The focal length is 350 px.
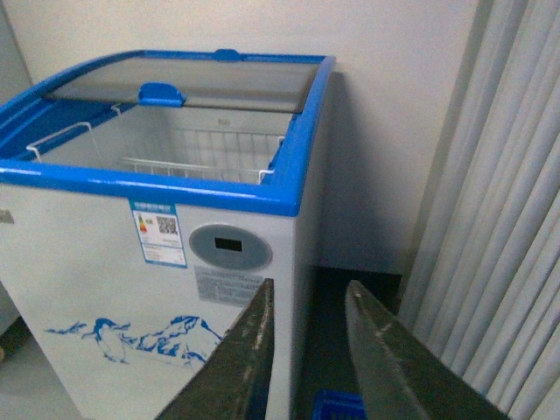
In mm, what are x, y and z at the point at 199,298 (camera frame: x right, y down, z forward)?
(-127, 133, 549)

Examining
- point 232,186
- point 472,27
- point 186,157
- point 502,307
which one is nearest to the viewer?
point 232,186

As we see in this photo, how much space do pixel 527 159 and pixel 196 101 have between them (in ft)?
1.787

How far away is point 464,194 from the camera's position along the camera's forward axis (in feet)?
2.339

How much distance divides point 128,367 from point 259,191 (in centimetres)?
53.7

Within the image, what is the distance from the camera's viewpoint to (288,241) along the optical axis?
0.446 m

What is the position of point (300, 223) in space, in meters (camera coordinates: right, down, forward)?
(0.027, 0.013, 0.471)

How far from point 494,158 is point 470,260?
0.202 meters

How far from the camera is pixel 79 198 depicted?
486mm

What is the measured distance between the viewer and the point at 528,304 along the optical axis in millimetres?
518

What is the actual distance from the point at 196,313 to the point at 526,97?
1.982 feet

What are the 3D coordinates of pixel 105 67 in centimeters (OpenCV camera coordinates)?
(-41.1, -34.4, 81.1)

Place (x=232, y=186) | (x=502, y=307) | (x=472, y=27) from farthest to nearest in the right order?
1. (x=472, y=27)
2. (x=502, y=307)
3. (x=232, y=186)

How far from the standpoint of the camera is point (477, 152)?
0.662m

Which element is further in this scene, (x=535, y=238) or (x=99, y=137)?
(x=99, y=137)

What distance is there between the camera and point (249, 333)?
0.073 meters

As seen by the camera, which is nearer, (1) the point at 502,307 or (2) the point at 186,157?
(1) the point at 502,307

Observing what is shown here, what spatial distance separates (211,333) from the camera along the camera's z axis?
23.47 inches

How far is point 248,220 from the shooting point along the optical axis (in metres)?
0.442

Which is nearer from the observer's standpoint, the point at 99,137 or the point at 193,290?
the point at 193,290

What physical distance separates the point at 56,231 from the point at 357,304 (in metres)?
0.577

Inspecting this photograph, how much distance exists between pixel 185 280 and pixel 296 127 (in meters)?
0.288

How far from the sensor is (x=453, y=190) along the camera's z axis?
752 millimetres
